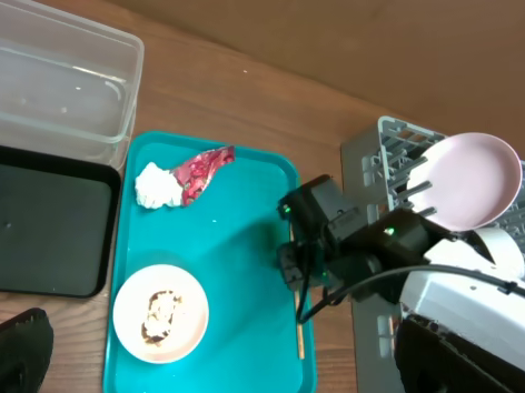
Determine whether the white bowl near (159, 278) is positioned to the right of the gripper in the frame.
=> nope
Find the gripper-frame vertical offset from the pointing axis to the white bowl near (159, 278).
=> Move the gripper 23.2 cm down.
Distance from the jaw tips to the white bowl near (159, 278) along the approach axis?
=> Still 31.7 cm.
